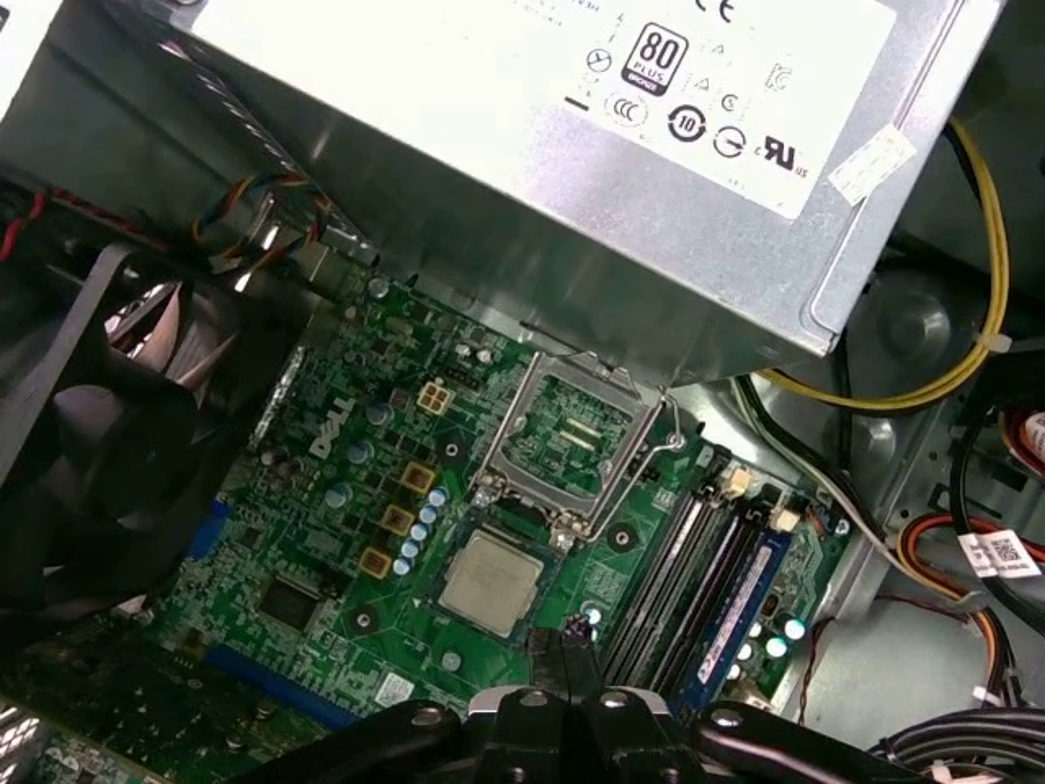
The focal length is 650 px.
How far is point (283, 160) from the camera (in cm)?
17.9
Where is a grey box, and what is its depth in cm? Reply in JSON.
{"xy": [539, 146], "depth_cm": 11.5}
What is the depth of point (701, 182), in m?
0.115
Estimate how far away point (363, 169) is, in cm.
15.0
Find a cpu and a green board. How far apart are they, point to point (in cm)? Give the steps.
Cpu: pixel (489, 583), depth ≈ 24.8 cm
Green board: pixel (311, 538), depth ≈ 25.4 cm
Offset in the image plane ≈ 7.2 cm
Depth offset = 25.4 - 24.8 = 0.6 cm
Total distance = √(offset in the image plane² + depth offset²) = √(7.2² + 0.6²) = 7.2 cm
